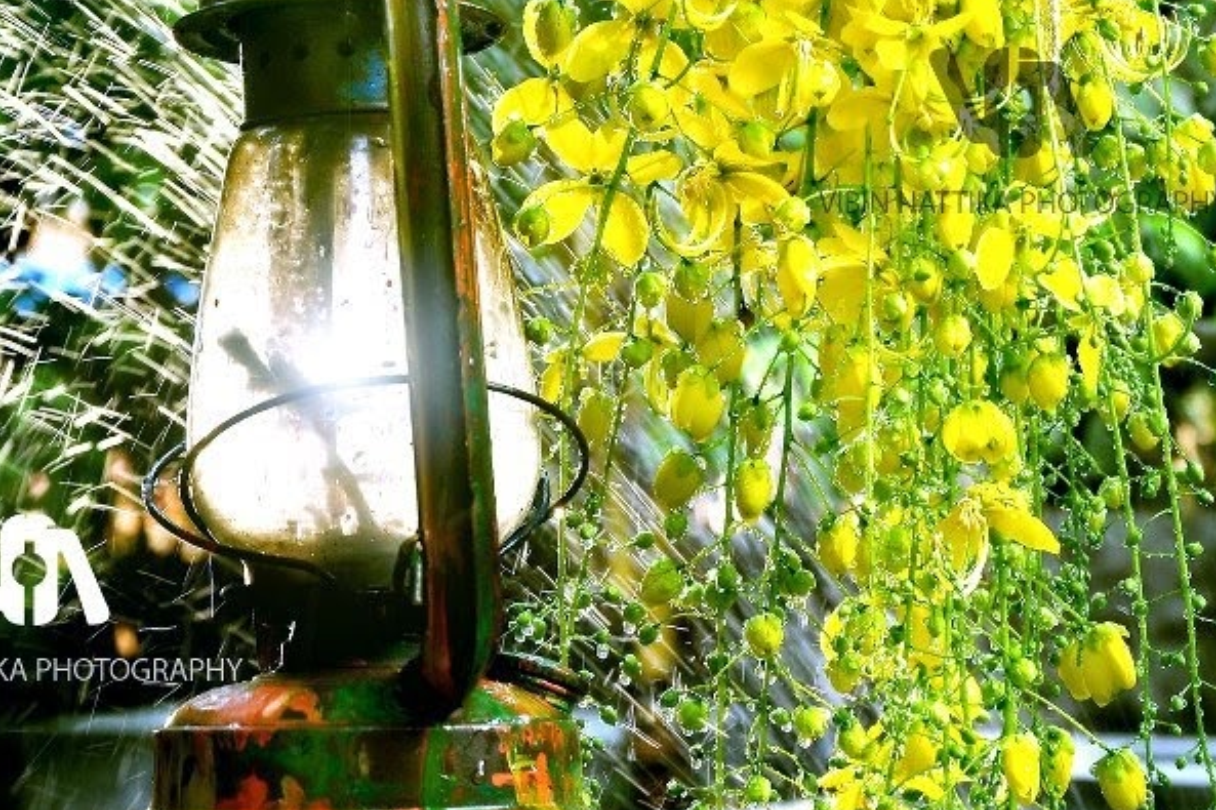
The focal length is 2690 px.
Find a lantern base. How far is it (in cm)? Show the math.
Position in the image: (361, 790)
Edges: (152, 794), (579, 790)
Size in the image = √((579 − 152)² + (794 − 790)²) = 427 px
Physical size ≈ 9.3 cm
Distance from the camera = focal length × physical size ÷ size in the image = 2690 × 9.3 ÷ 427 = 58.6 cm
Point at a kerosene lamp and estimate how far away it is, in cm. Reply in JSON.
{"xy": [355, 384], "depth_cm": 60.2}
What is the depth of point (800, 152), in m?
0.673
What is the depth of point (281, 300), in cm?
67.0
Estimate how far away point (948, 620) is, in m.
0.703
